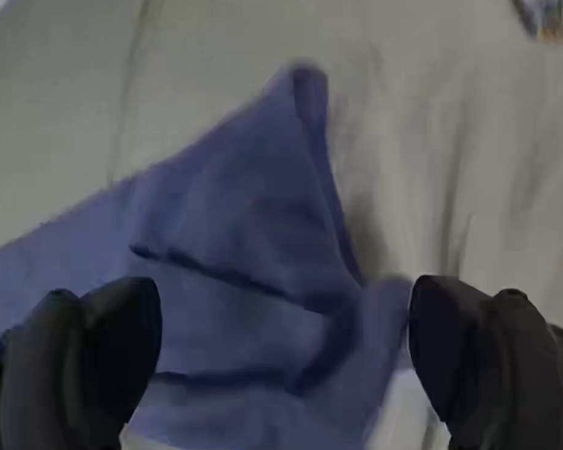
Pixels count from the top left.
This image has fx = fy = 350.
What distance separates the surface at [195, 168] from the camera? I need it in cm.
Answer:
Approximately 22.6 centimetres.
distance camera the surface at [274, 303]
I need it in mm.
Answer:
Approximately 190 millimetres.
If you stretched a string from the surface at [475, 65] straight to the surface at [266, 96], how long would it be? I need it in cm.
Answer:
Approximately 13.7 centimetres.
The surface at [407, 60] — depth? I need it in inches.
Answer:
Approximately 7.4 inches.
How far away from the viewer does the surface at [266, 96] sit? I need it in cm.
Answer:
Approximately 21.7 centimetres.
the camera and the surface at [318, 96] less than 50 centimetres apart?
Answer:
Yes.
